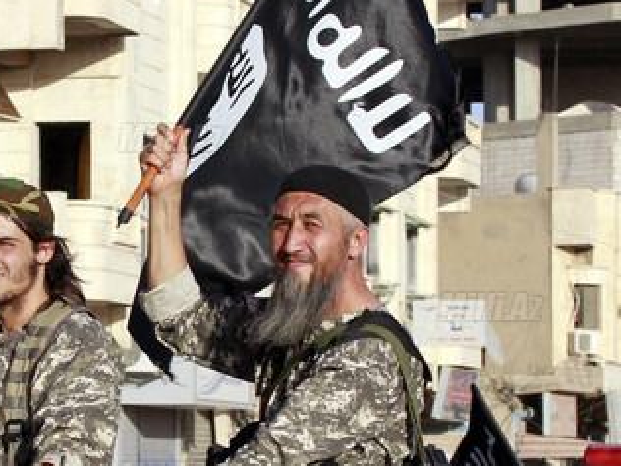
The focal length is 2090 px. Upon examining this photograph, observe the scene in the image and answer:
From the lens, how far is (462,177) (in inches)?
1691

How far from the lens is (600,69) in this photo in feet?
214

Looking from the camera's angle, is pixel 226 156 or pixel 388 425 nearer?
pixel 388 425

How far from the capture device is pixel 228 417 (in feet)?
96.0

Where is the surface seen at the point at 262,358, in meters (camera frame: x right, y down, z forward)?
(-0.13, 0.34, 5.59)

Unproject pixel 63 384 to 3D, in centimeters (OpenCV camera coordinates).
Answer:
(-64, 39, 539)

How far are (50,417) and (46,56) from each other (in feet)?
69.7

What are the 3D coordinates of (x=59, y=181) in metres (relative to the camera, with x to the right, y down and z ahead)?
(-3.26, -0.67, 27.16)

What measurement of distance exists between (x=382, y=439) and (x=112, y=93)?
20920 mm

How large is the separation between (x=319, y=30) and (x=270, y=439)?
10.1ft

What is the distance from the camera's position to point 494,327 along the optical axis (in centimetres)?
4639

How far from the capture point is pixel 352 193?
5.31 metres

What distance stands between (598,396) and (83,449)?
41911 mm

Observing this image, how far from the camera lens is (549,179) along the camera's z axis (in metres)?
51.5

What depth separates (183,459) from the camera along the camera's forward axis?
28163 millimetres

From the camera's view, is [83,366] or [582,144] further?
[582,144]

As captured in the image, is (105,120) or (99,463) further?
(105,120)

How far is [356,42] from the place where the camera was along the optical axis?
7626 mm

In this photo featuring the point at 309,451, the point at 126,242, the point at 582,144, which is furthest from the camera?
the point at 582,144

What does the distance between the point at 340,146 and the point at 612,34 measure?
55.1m

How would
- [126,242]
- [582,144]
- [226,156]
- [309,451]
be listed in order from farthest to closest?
[582,144]
[126,242]
[226,156]
[309,451]

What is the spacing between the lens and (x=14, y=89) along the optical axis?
2594 cm

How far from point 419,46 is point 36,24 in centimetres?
1709
